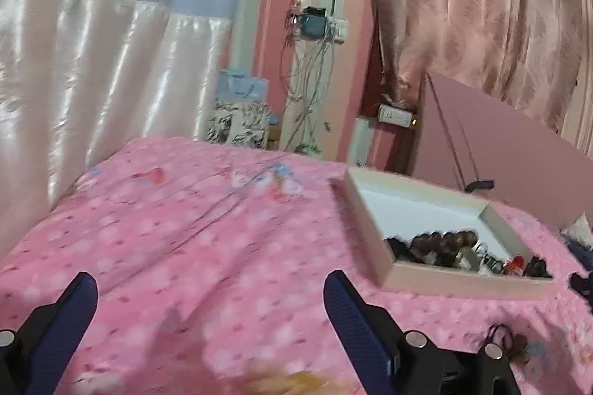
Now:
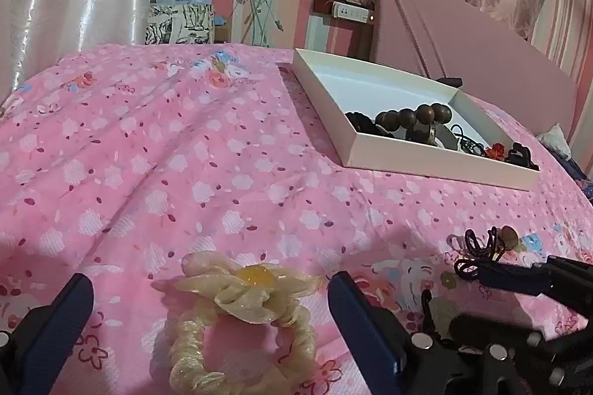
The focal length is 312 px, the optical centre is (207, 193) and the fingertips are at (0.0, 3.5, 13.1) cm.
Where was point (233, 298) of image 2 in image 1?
out of view
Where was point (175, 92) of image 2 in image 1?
[242, 209]
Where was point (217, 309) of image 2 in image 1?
out of view
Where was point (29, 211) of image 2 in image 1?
[122, 306]
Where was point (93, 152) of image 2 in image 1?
[177, 261]
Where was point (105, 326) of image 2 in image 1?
out of view
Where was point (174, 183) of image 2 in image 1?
[243, 299]
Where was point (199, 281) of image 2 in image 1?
[260, 383]
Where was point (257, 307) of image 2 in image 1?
out of view
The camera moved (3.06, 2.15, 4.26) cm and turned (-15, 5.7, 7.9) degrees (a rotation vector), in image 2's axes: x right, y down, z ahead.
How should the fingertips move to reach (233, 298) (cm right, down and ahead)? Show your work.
Match in image 1: out of view, so can't triangulate
Depth by eye ≈ 11.7 cm
Right of the camera ≈ 1.0 cm
Down from the camera ≈ 4.1 cm
Offset = (right, down, depth) - fingertips = (1.0, 4.1, 11.7) - (0.0, 3.5, 13.1) = (1.0, 0.6, -1.4) cm
Between the fingers? yes
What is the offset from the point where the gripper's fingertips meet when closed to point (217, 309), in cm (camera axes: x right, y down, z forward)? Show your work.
Match in image 1: out of view, so can't triangulate
Depth by eye ≈ 13.4 cm
Right of the camera ≈ 0.4 cm
Down from the camera ≈ 5.3 cm
Offset = (right, down, depth) - fingertips = (0.4, 5.3, 13.4) - (0.0, 3.5, 13.1) = (0.4, 1.8, 0.3) cm
Between the fingers? no
